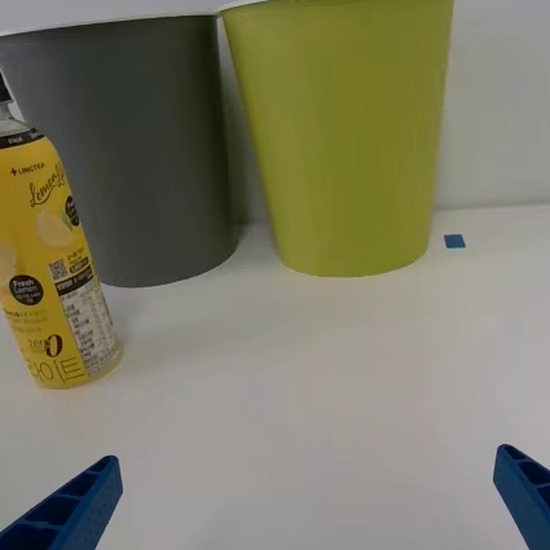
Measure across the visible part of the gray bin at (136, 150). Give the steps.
True size ≈ 22.7 cm
Opposite edges: (105, 23), (138, 286)
Size in the image = √((138 − 105)² + (286 − 23)²) = 265 px
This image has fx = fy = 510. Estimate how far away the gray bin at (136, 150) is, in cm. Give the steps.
Distance = focal length × true size / size in the image = 510 × 22.7 / 265 = 43.7 cm
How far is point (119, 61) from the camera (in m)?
0.389
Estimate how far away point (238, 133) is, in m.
0.570
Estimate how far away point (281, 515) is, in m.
0.246
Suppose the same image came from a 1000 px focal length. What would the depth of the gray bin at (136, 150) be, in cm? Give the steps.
Distance = focal length × true size / size in the image = 1000 × 22.7 / 265 = 85.7 cm
